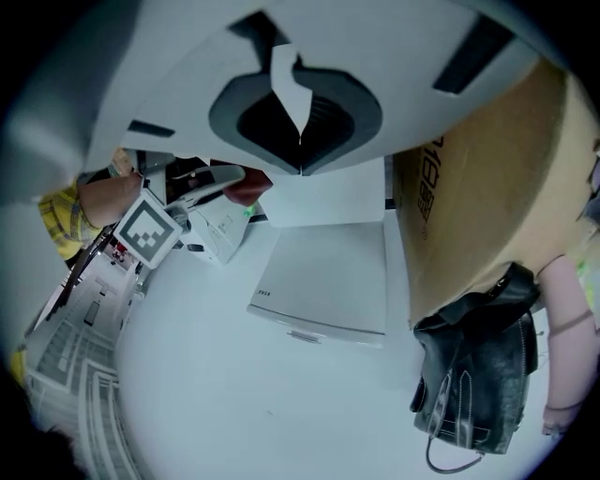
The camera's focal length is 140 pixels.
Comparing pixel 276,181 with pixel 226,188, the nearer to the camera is pixel 226,188.
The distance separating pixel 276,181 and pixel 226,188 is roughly 18.2cm.
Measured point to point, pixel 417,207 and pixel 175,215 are 50.7cm apart.
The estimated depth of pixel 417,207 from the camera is 31.6cm.
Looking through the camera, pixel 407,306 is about 37.8cm away.
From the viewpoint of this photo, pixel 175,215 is 14.1cm away.
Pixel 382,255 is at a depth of 32.2cm.
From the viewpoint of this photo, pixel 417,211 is 32.8cm away.
